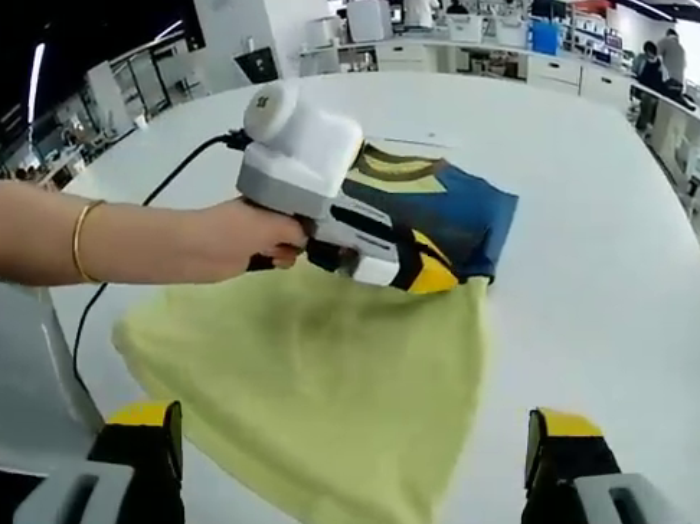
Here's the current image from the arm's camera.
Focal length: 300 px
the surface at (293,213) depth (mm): 180
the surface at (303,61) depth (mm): 2418
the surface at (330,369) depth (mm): 221
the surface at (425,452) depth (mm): 165
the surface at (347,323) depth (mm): 249
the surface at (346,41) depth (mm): 2055
